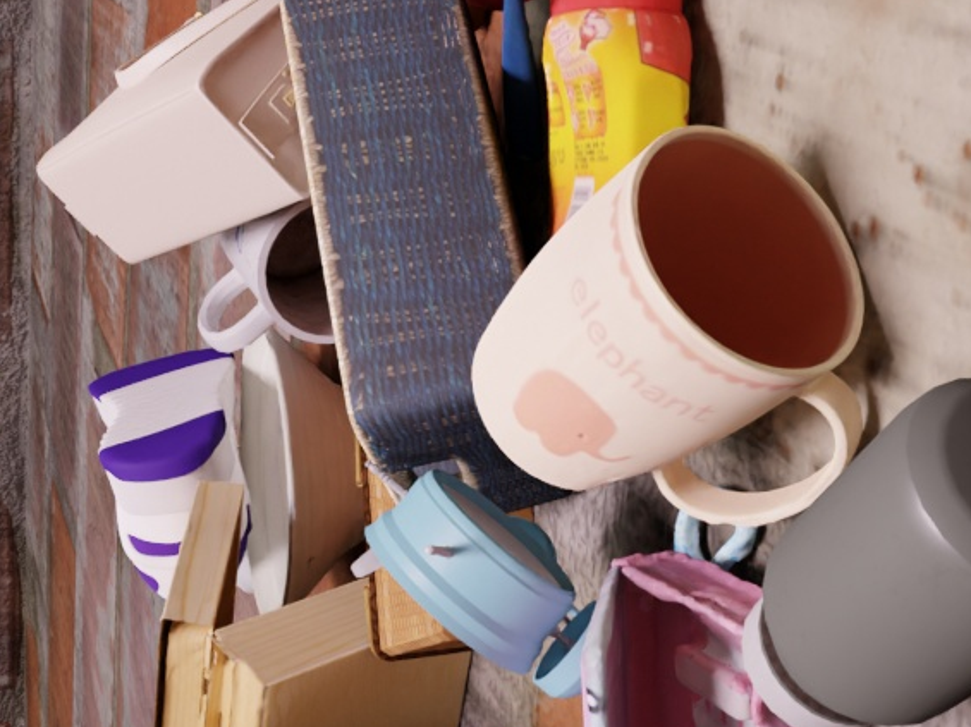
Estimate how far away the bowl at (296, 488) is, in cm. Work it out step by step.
Edge pixels: (275, 331), (275, 609)
Physical size ≈ 16.0 cm
Apparent size = 609 - 331 = 278 px
Focal length ≈ 1580 px
Distance = focal length × physical size / apparent size = 1580 × 16.0 / 278 = 90.9 cm
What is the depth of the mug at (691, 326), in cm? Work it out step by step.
Edge pixels: (699, 124), (699, 520)
Physical size ≈ 11.9 cm
Apparent size = 520 - 124 = 396 px
Distance = focal length × physical size / apparent size = 1580 × 11.9 / 396 = 47.5 cm
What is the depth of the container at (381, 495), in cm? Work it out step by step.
Edge pixels: (359, 448), (439, 653)
Physical size ≈ 9.8 cm
Apparent size = √((439 - 359)² + (653 - 448)²) = 220 px
Distance = focal length × physical size / apparent size = 1580 × 9.8 / 220 = 70.4 cm
